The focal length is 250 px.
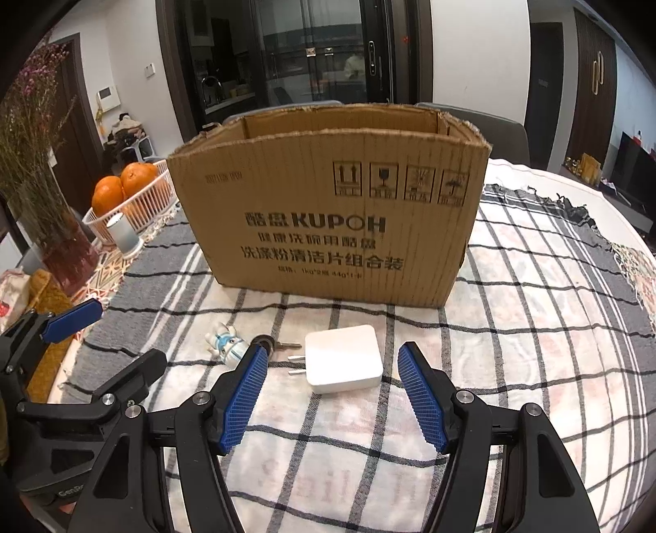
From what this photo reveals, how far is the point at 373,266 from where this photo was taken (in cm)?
19.3

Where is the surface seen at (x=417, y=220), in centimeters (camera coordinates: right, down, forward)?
(5.6, -4.0, 15.5)

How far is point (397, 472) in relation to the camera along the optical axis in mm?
133

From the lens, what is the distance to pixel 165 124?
1216mm

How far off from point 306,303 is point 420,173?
0.157 m

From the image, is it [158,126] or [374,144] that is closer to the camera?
[374,144]

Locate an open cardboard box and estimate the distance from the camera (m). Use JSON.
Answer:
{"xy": [328, 222], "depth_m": 0.171}

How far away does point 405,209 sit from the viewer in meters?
0.150

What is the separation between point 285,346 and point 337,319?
0.172 feet

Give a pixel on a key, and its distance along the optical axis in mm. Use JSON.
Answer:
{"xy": [283, 347], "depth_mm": 210}

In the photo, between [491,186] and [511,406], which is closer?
[511,406]

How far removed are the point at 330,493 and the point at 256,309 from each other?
0.179 meters

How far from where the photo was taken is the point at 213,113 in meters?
1.480

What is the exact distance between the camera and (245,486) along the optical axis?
130 millimetres

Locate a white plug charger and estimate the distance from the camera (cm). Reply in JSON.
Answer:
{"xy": [343, 365], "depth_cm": 17.2}

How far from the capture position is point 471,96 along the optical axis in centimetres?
92.5

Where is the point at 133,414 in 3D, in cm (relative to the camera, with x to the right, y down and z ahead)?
(-6.9, 4.6, 5.8)

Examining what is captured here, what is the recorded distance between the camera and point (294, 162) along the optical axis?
14.1 cm

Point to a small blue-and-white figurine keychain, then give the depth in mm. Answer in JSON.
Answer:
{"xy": [226, 345], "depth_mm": 187}

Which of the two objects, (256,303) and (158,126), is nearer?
(256,303)

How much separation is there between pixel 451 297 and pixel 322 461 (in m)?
0.185
